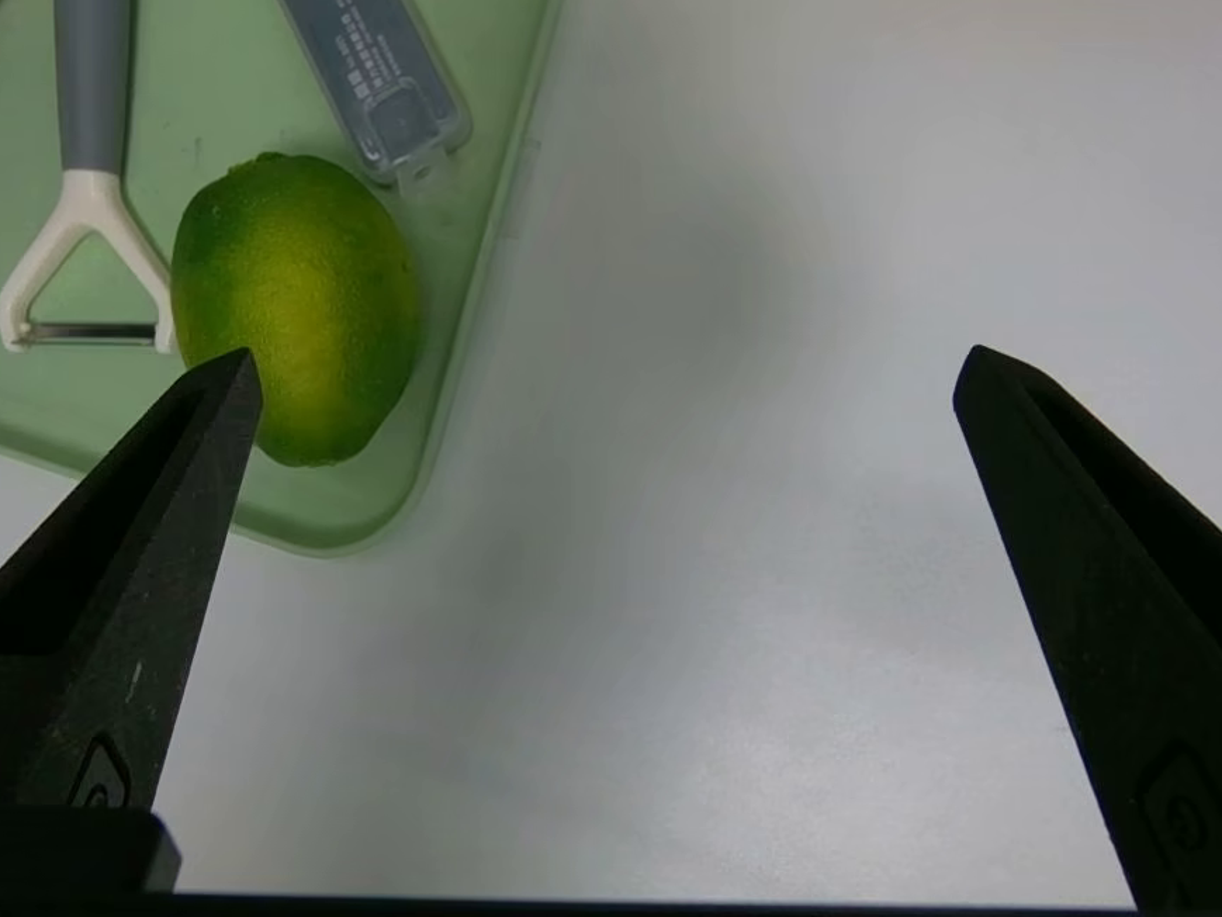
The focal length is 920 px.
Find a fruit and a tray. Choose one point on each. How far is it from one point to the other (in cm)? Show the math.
Fruit: at (290, 267), depth ≈ 22.6 cm
Tray: at (228, 103), depth ≈ 29.7 cm
Difference across the image ≈ 7.6 cm
Depth difference = 29.7 - 22.6 = 7.1 cm
Straight-line distance = √(difference across the image² + depth difference²) = √(7.6² + 7.1²) = 10.4 cm
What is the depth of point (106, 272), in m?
0.304
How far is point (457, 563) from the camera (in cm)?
28.0
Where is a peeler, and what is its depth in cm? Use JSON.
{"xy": [90, 211], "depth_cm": 29.1}
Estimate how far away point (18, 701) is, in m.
0.067
